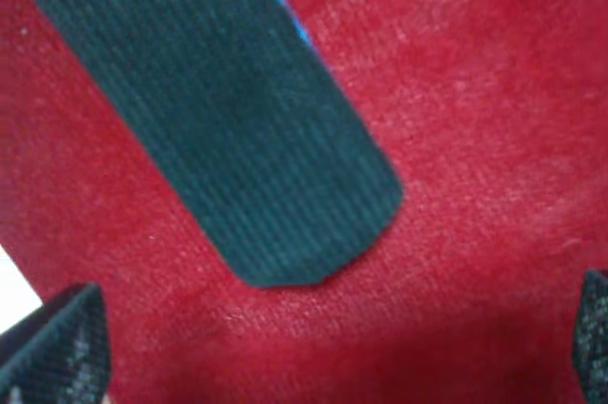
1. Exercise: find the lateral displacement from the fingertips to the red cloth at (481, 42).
Right 43 mm.
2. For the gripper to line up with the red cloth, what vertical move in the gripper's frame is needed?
Up 40 mm.
